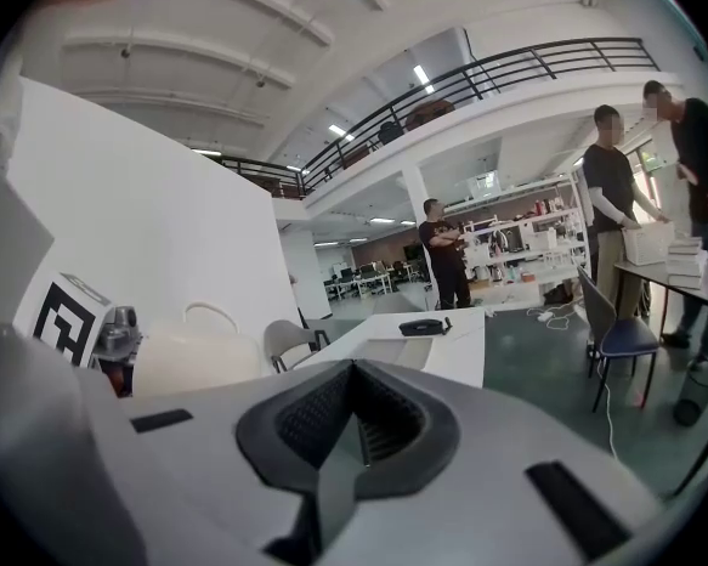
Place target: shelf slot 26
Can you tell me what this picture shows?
It shows a wide fisheye view, with a grey and black gripper in front, of a bright two-level workspace where a few people stand near tables and shelves.
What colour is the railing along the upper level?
The railing is black.
Estimate the distance that separates the spot at pixel x=483, y=157 and the tabletop seen at x=463, y=338. Answer in a sentence.
The distance is about 3.94 m.
Looking at this photo, is the tabletop seen at x=463, y=338 or the spot at pixel x=395, y=192 farther from where the picture was taken? Answer in a sentence.
The spot at pixel x=395, y=192 is the more distant one.
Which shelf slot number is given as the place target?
Slot 26
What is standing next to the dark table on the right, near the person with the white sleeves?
A chair with a dark blue seat is next to that table.
